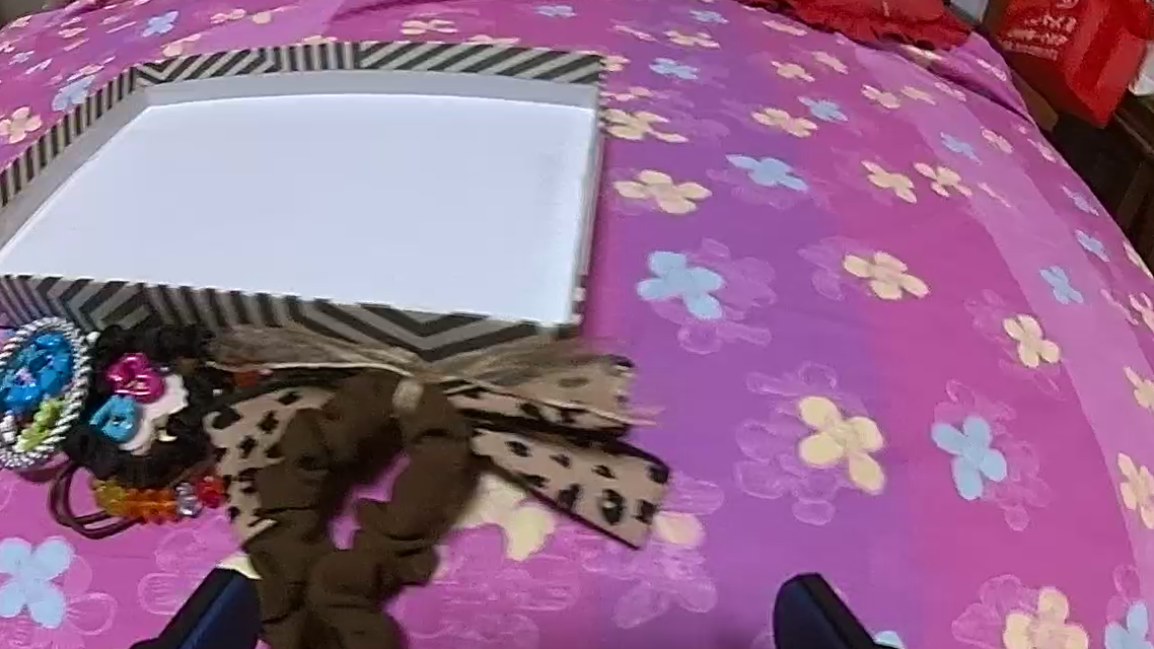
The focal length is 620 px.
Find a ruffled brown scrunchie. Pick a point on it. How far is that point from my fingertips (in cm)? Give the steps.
Where the fingertips would meet: pixel (515, 570), depth ≈ 12.9 cm
Ruffled brown scrunchie: pixel (322, 598), depth ≈ 14.2 cm
Ahead = object depth − fingertip depth = 14.2 − 12.9 = 1.3 cm
Right of the fingertips ≈ -4.7 cm
Down from the fingertips ≈ 1.3 cm
Total distance = √(ahead² + right² + down²) = √(1.3² + (-4.7)² + 1.3²) = 5.0 cm
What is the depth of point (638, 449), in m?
0.173
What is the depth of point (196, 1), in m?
0.571
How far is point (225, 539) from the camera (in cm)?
16.8
